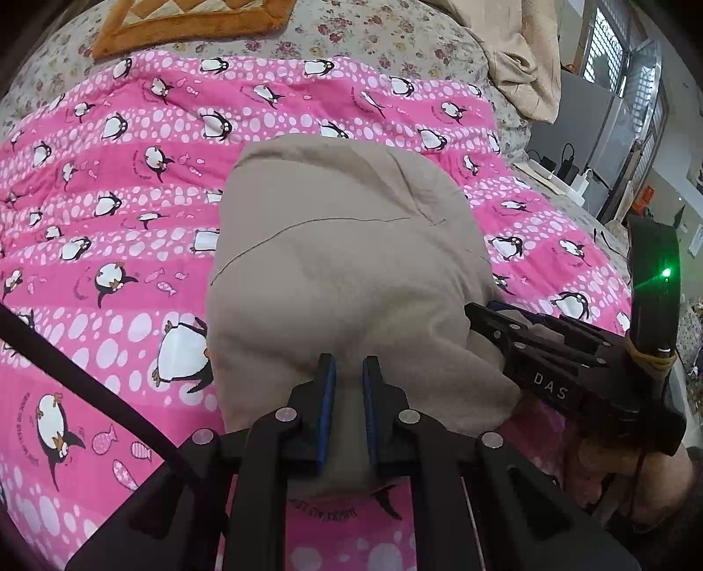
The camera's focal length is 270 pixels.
### Where in the image can you see a beige garment? (Use "null" if it's out of view.)
(343,272)

### Quick one: depth of pixel (530,167) in centimetres? Digits only.
62.7

### Give me the range from the camera to pixel (276,217). Use centimetres. Digits only.
15.1

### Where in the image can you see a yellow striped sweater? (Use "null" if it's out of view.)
null

